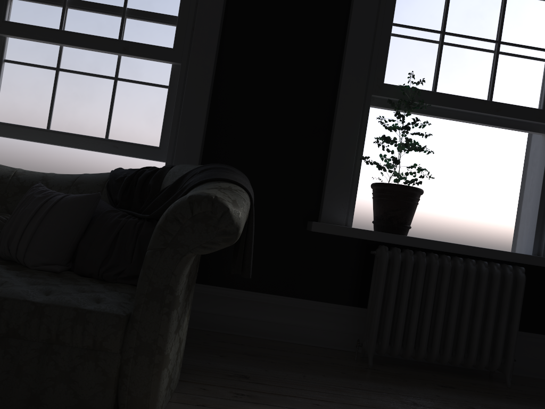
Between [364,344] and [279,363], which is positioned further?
[364,344]

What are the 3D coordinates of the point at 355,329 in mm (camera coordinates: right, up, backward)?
(620, -869, -3537)

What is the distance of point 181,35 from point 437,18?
1.90m

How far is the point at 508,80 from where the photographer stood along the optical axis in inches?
139

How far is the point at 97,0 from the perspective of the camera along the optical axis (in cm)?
343

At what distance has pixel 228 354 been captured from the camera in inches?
117

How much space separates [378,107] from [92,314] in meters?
2.56

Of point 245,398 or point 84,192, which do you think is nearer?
point 245,398

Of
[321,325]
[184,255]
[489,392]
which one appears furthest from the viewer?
[321,325]

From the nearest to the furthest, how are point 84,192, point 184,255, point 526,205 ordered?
1. point 184,255
2. point 84,192
3. point 526,205

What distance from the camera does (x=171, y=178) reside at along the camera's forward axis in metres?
2.66

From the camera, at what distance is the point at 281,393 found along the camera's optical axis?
95.8 inches

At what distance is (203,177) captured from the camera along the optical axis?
2.29m

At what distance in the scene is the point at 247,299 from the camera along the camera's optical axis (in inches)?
138

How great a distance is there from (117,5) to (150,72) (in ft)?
1.72

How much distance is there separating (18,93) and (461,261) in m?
3.38

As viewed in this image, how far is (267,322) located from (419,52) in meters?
2.30

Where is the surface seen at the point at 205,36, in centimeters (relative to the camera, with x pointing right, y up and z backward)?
(-48, 128, -340)

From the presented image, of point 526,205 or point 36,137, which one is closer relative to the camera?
point 36,137

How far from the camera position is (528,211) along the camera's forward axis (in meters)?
3.80

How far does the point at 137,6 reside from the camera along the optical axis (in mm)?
3437

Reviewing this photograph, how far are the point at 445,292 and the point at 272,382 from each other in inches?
54.2

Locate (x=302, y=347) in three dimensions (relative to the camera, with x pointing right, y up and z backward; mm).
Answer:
(214, -966, -3417)
